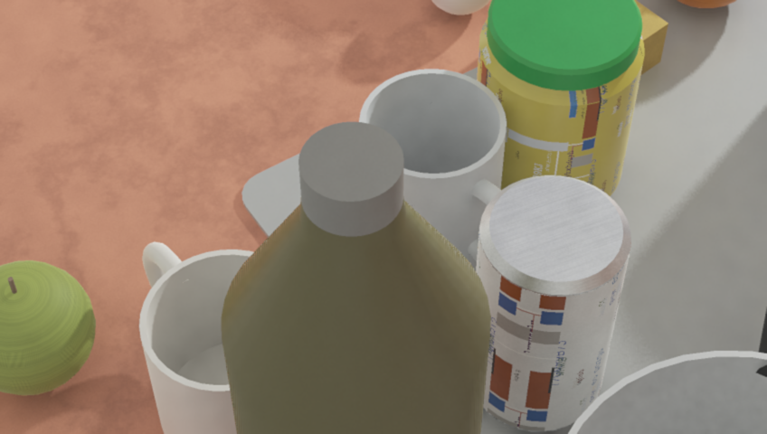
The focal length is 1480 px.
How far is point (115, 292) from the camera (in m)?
0.773
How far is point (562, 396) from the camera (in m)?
0.688
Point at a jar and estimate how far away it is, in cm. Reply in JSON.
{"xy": [563, 85], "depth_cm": 71.4}
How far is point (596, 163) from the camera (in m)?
0.762
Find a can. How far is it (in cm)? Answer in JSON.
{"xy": [550, 297], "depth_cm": 62.5}
